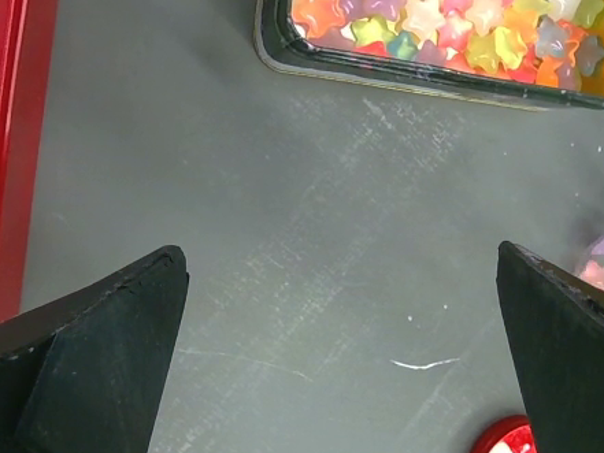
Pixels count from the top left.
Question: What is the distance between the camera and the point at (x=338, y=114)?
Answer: 24.8 cm.

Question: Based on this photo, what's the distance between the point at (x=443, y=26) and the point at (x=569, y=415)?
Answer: Best guess: 19.4 cm.

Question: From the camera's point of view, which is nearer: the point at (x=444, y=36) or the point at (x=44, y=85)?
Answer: The point at (x=44, y=85) sits closer.

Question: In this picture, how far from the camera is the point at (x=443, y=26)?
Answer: Looks like 24.3 cm.

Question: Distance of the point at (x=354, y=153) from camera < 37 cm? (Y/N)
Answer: Y

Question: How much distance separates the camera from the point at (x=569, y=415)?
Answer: Depth: 10.1 cm.

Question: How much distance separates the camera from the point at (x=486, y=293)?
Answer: Approximately 28.9 cm.

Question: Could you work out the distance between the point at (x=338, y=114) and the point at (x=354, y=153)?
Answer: About 2.0 cm, straight-line.

